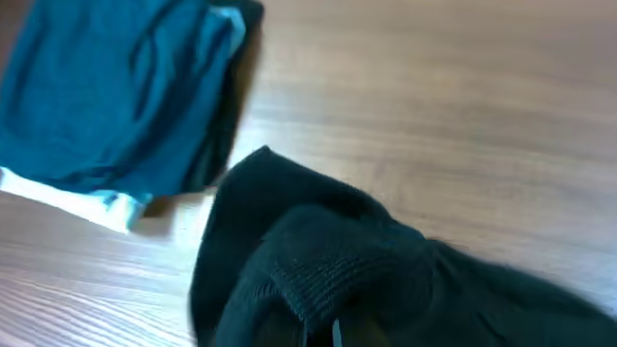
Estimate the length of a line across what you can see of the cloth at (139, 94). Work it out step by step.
Actual size ≈ 26.3 cm
Endpoints: (13, 51), (213, 120)
Size in pixels = √((213 - 13)² + (120 - 51)²) = 212 px
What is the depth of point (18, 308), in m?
0.442
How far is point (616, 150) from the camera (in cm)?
42.1
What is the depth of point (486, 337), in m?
0.347
